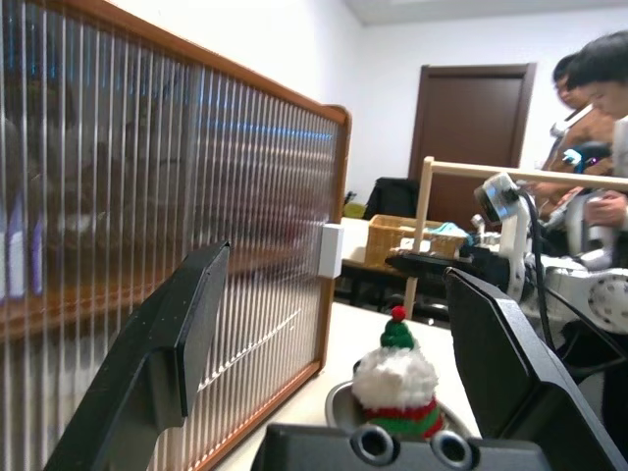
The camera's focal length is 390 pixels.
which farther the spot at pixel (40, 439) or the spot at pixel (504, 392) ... spot at pixel (40, 439)
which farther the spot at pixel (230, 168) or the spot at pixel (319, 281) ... spot at pixel (319, 281)
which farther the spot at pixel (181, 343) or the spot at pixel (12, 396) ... spot at pixel (12, 396)
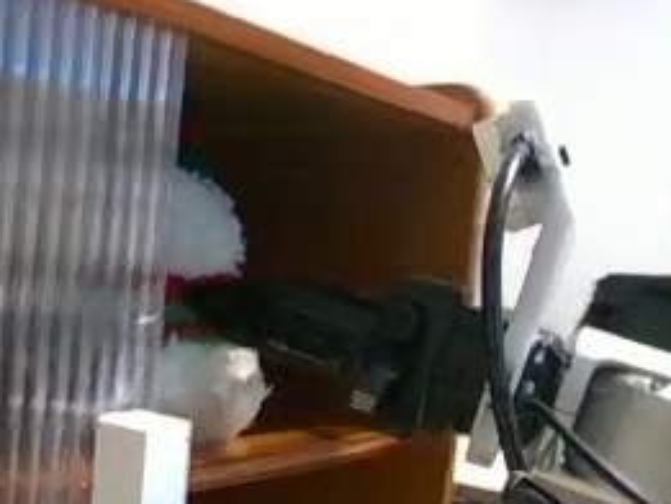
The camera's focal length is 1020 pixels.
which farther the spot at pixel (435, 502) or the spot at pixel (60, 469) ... spot at pixel (435, 502)
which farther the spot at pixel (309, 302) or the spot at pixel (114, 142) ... spot at pixel (309, 302)
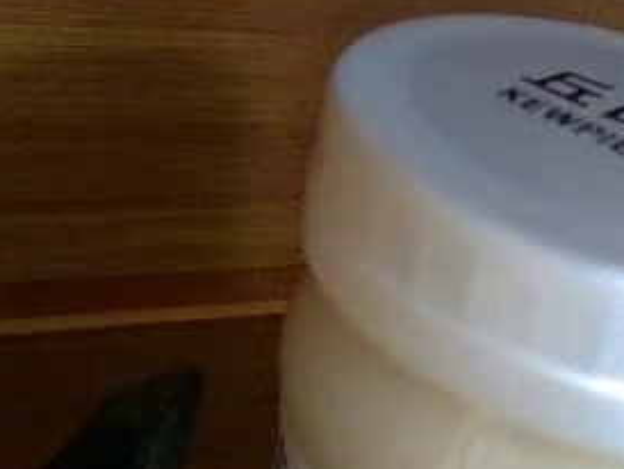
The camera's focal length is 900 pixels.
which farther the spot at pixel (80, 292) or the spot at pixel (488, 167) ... spot at pixel (80, 292)
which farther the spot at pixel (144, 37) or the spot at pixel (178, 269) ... spot at pixel (178, 269)
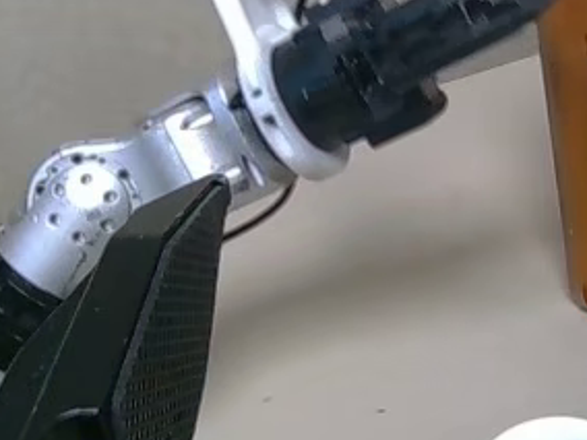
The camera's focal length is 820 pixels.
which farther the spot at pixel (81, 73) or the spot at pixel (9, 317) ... spot at pixel (81, 73)
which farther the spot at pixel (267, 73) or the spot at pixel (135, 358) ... spot at pixel (267, 73)
